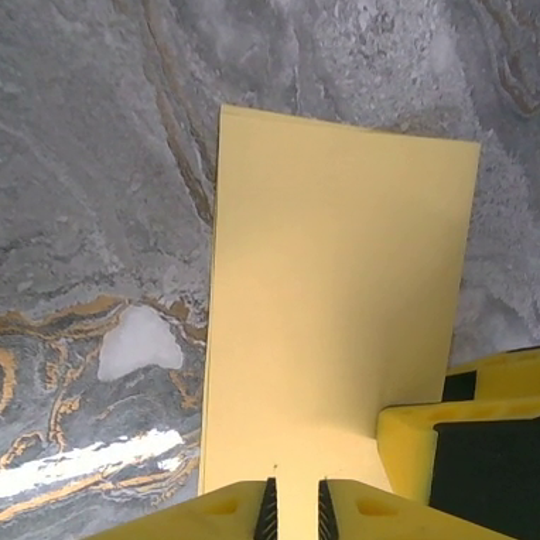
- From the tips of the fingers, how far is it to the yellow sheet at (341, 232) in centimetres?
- 9.0 centimeters
